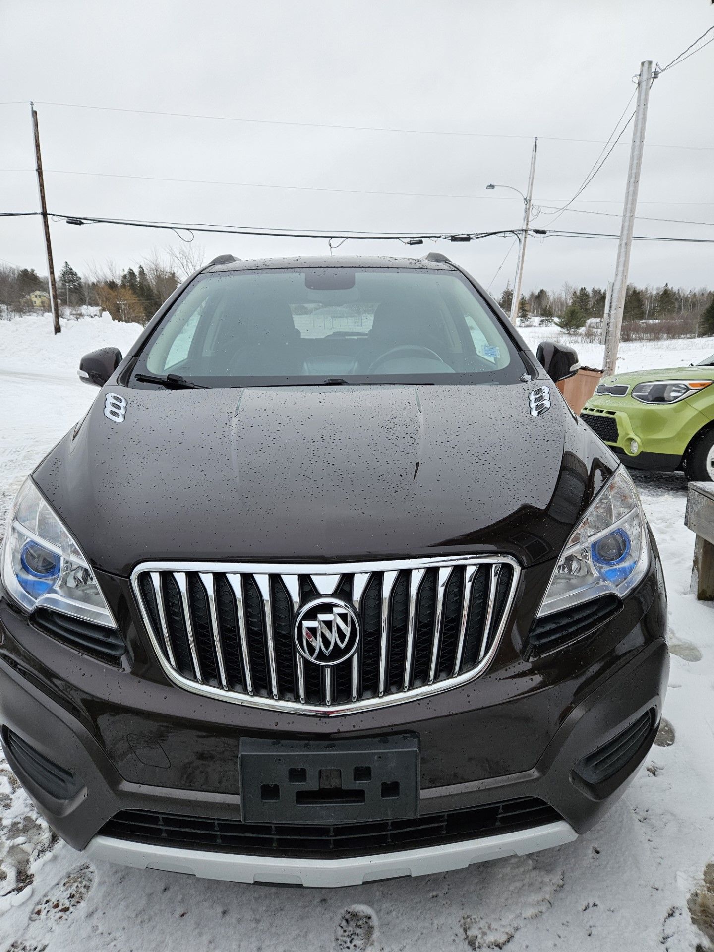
estimated depth of the chrome bumper trim: 1.50 meters
deeper of the chrome grille and the car windshield glass at (331,329): The car windshield glass
the black mesh grille insert at (329,836) depth from viewpoint: 1.52 meters
closer one (the surface at (218,309), the car hood at (325,475)): The car hood at (325,475)
measured depth of the surface at (430,597): 1.51 meters
nearest to cam (the surface at (127,568)|the surface at (711,789)): The surface at (127,568)
